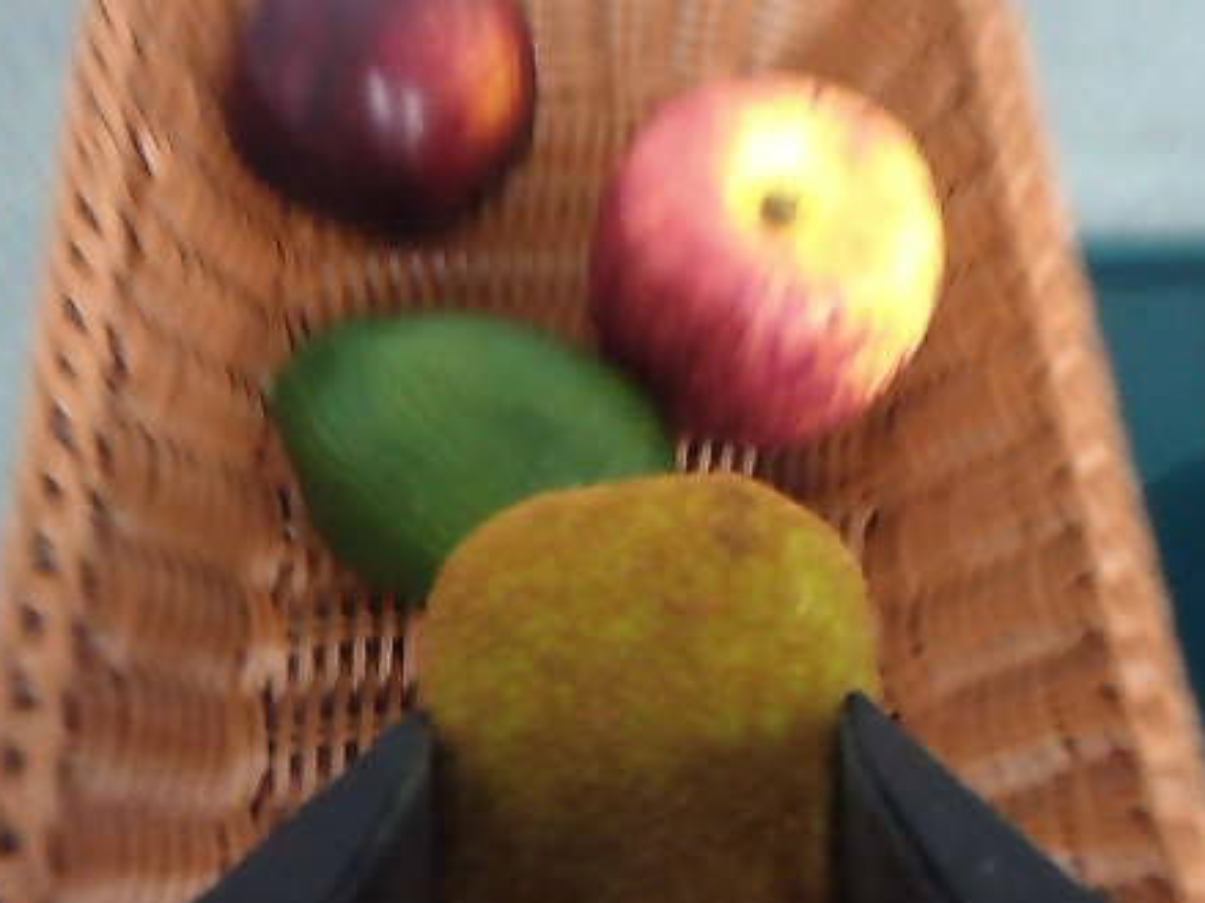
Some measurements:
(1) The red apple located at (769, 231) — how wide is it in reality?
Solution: 6.7 cm
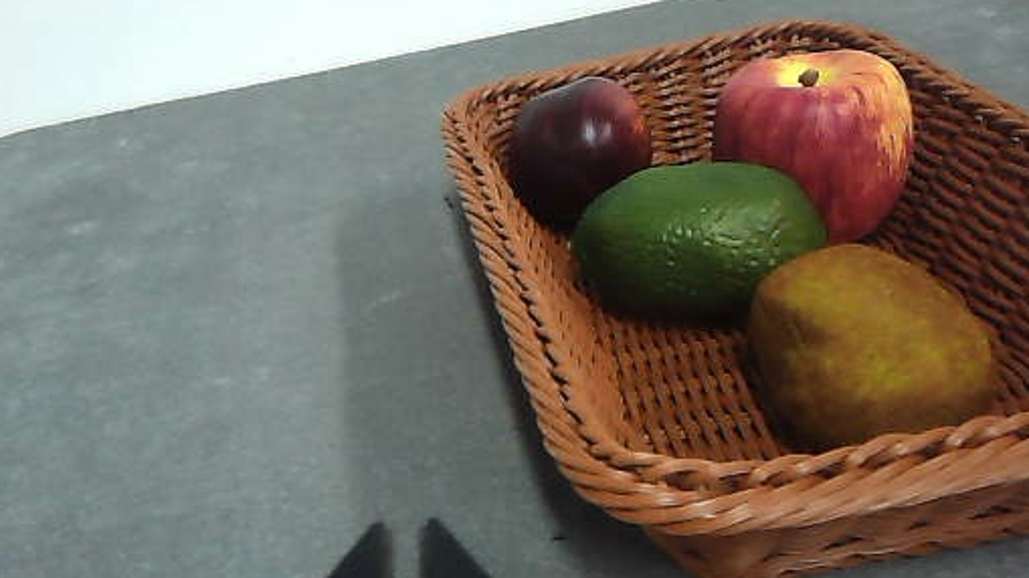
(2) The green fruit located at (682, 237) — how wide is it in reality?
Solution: 5.5 cm
